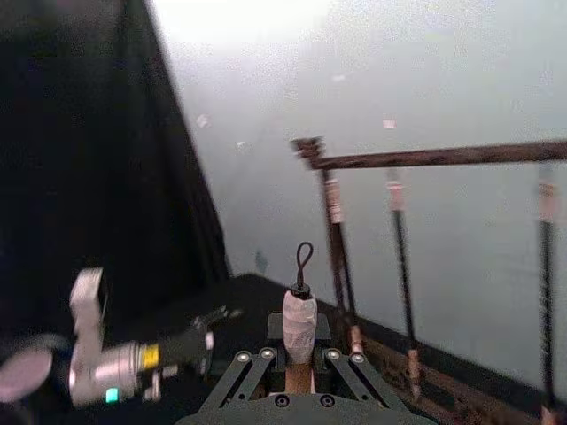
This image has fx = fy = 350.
How far is point x=209, y=92 from where the picture was taken?
[A] 73.7 inches
[B] 35.4 inches
[B]

I need to know which is nearer the camera, point x=134, y=182 or point x=33, y=351.
[A] point x=33, y=351
[B] point x=134, y=182
[A]

how far apart point x=134, y=182 and point x=273, y=49
[A] 22.9 inches
[B] 13.0 inches
[C] 7.3 inches
[A]

In this image, which is closer: point x=446, y=237 or point x=298, y=22?
[A] point x=298, y=22
[B] point x=446, y=237
[B]

Give me the direct distance from point x=33, y=351 to point x=446, y=237.
[A] 44.7 inches
[B] 88.6 inches
[C] 22.5 inches
[C]

Point x=273, y=49 — depth?
[A] 7.5 inches
[B] 48.2 inches
[C] 26.0 inches
[D] 14.0 inches
[C]

What is the depth value of point x=504, y=167?
[A] 15.9 inches
[B] 10.7 inches
[A]

